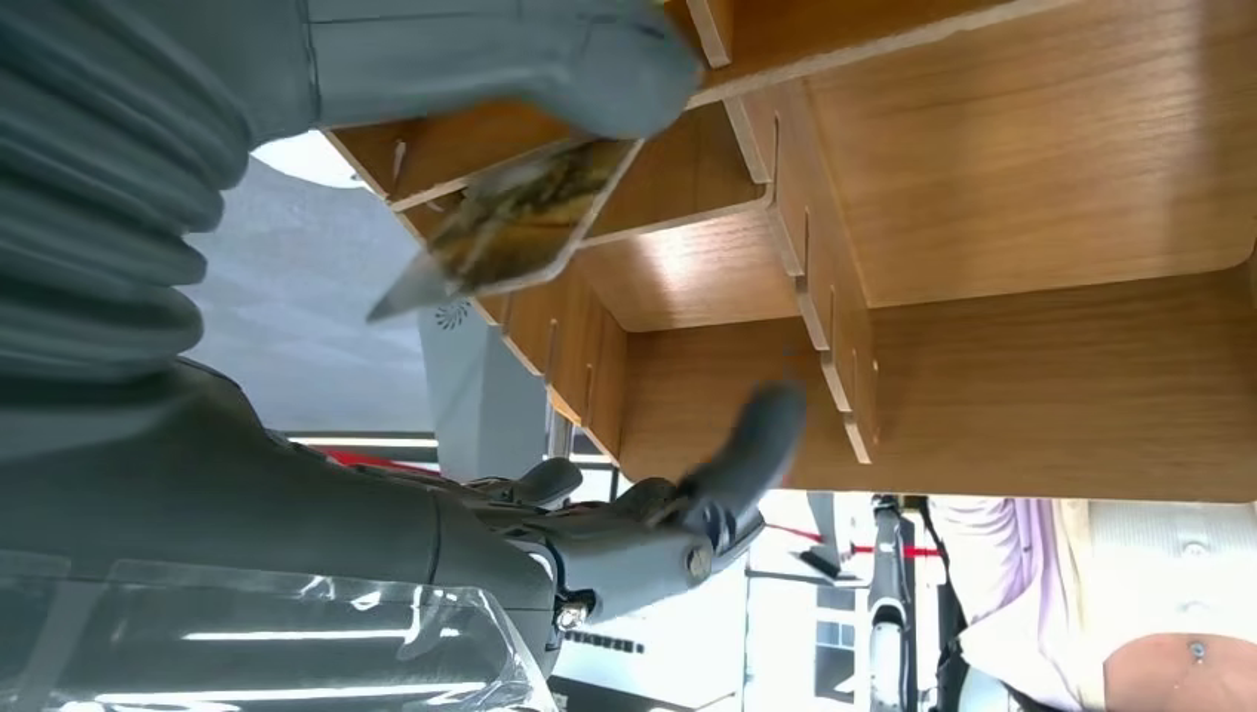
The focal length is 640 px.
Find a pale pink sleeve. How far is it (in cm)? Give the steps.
Location: (976, 519)
Endpoints: (950, 560), (1022, 540)
Size in pixels = √((1022 - 950)² + (560 - 540)²) = 75 px
True size ≈ 8.3 cm
Distance from the camera = focal length · true size / size in pixels = 640 · 8.3 / 75 = 70.8 cm
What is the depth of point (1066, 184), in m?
0.16
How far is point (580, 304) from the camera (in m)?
0.23
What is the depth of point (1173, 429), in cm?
16.2
